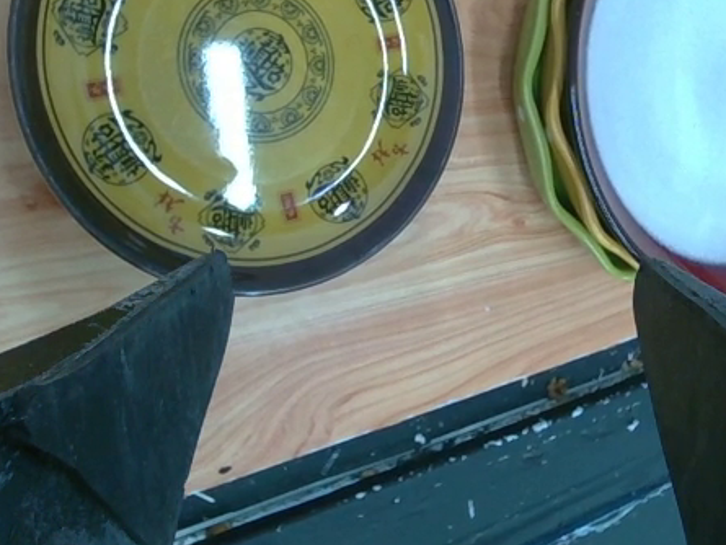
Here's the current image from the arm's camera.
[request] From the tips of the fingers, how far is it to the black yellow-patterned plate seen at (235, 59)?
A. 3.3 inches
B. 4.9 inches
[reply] B.
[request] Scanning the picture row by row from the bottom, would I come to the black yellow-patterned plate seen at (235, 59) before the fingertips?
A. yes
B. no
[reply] B.
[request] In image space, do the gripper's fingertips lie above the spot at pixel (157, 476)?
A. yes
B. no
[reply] A.
